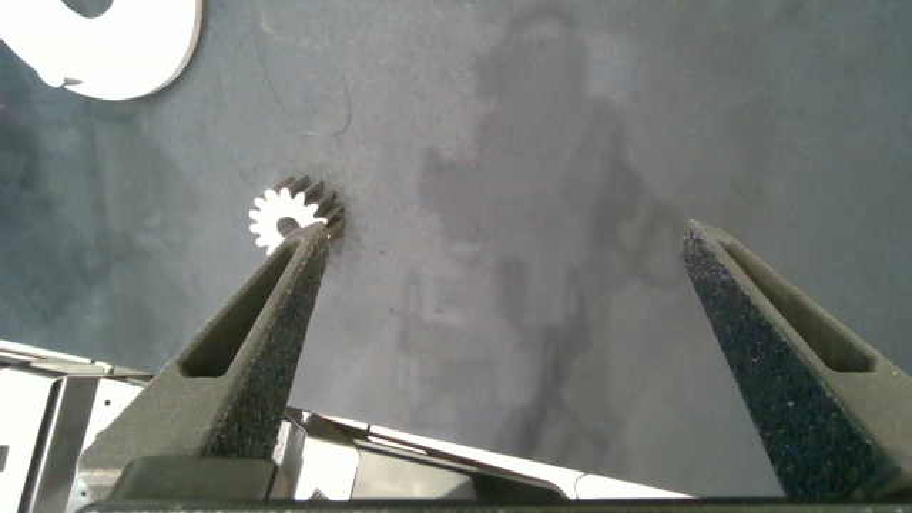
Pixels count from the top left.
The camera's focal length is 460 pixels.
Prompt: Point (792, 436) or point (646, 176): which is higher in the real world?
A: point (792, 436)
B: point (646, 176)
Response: A: point (792, 436)

